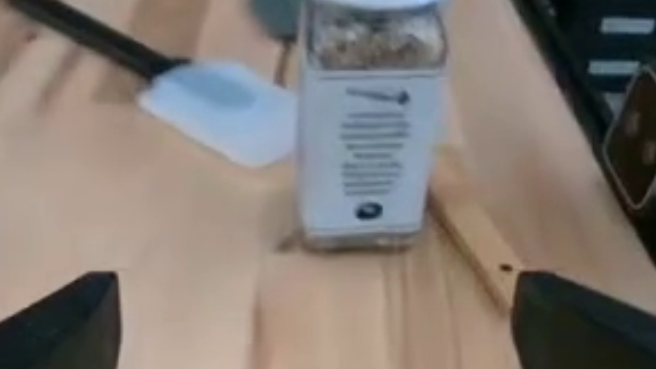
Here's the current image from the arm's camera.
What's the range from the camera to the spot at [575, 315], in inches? 3.6in
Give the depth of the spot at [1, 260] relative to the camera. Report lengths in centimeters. 25.4cm
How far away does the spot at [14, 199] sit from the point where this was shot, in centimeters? 28.4cm
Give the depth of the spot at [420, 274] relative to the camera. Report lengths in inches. 10.4in
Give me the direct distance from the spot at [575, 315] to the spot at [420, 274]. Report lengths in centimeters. 17.3cm
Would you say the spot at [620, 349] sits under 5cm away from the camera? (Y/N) N
